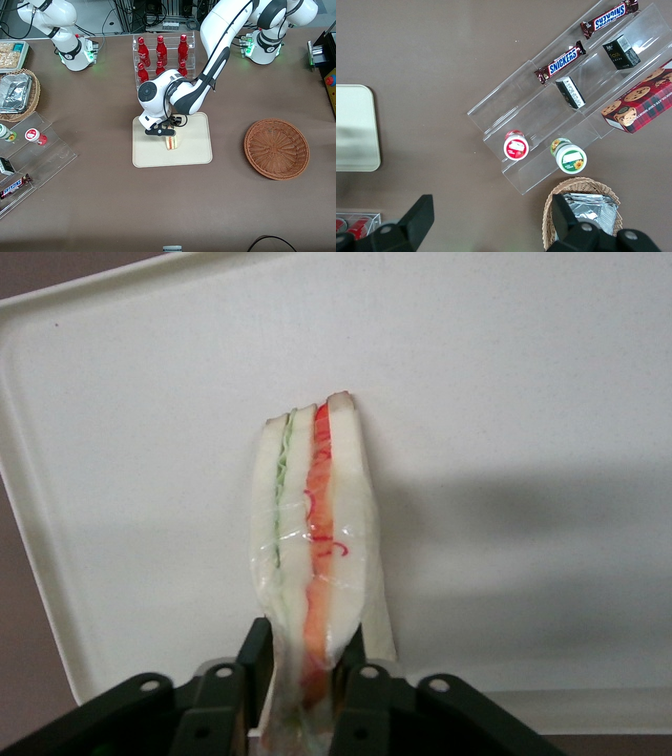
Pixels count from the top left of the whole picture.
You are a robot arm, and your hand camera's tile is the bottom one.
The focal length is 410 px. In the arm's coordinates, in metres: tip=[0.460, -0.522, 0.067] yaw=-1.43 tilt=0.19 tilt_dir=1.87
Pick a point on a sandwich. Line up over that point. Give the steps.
Sandwich: pixel (316, 525)
Where the gripper would land: (308, 640)
Offset right in the image ≈ 0.005 m
Offset up in the image ≈ 0.048 m
Image right, in the arm's axes = (cos(yaw), sin(yaw)) = (cos(-1.43), sin(-1.43)) = (0.140, -0.990)
Image up, in the arm's axes = (-sin(yaw), cos(yaw)) = (0.990, 0.140)
Move = offset right * image right + offset up * image up = 0.005 * (0.140, -0.990) + 0.048 * (0.990, 0.140) = (0.048, 0.002) m
New position = tip + move = (0.460, -0.522) + (0.048, 0.002) = (0.508, -0.520) m
Distance to move = sqrt(0.048^2 + 0.002^2) = 0.048 m
Lined up before moving (within 0.02 m)? 0.048 >= 0.02, so no
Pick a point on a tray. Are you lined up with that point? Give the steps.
Tray: pixel (525, 378)
Where the gripper would land: (308, 640)
Offset right in the image ≈ 0.090 m
Offset up in the image ≈ 0.105 m
Image right, in the arm's axes = (cos(yaw), sin(yaw)) = (cos(-1.43), sin(-1.43)) = (0.140, -0.990)
Image up, in the arm's axes = (-sin(yaw), cos(yaw)) = (0.990, 0.140)
Move = offset right * image right + offset up * image up = 0.090 * (0.140, -0.990) + 0.105 * (0.990, 0.140) = (0.117, -0.074) m
New position = tip + move = (0.460, -0.522) + (0.117, -0.074) = (0.577, -0.596) m
Distance to move = sqrt(0.117^2 + (-0.074)^2) = 0.138 m
Lined up (within 0.02 m)? 0.138 >= 0.02, so no
